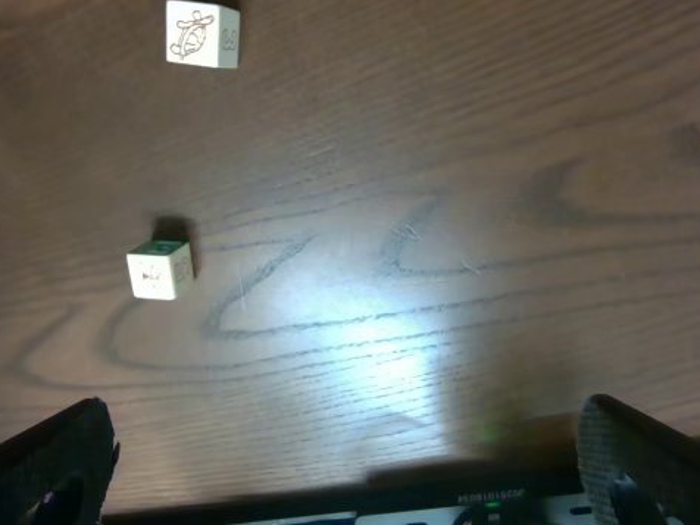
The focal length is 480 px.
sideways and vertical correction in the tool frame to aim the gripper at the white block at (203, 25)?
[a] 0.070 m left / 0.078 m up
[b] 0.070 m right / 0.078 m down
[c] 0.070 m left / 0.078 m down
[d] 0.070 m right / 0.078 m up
[a] 0.070 m left / 0.078 m up
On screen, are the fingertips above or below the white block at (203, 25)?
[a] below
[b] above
[a] below
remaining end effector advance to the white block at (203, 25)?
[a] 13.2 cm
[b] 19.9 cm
[b] 19.9 cm
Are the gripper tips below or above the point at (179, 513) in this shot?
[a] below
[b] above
[b] above
